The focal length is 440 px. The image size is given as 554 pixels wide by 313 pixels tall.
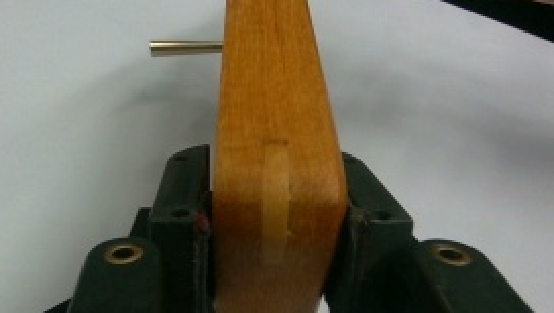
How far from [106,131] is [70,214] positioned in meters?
0.06

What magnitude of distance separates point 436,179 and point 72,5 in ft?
0.93

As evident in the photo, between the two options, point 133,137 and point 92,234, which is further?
point 133,137

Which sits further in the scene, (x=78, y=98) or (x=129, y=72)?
(x=129, y=72)

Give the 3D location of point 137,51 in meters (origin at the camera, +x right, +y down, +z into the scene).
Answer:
(-0.096, -0.072, 0.297)

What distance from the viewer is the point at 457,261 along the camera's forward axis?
0.246ft

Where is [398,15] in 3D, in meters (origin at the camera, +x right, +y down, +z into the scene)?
(0.113, -0.135, 0.444)

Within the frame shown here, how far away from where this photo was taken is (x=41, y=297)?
16.1cm

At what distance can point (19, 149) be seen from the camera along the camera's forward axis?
21.0 centimetres

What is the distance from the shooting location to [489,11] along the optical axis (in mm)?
515

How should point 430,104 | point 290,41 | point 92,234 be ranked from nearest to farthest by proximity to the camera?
1. point 290,41
2. point 92,234
3. point 430,104

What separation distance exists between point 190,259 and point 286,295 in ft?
0.07

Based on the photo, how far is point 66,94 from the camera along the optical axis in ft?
0.81

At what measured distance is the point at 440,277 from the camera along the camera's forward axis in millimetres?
69

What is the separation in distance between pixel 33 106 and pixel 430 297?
9.28 inches

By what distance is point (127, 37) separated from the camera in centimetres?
30.6

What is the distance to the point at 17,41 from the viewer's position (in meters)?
0.27

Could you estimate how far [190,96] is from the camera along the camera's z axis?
0.28 m

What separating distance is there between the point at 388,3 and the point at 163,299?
0.45 meters

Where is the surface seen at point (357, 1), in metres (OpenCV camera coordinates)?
(0.076, -0.151, 0.446)

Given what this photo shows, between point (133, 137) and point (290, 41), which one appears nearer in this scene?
point (290, 41)

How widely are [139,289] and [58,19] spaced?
0.30 m

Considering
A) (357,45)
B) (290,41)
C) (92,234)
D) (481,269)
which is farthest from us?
(357,45)
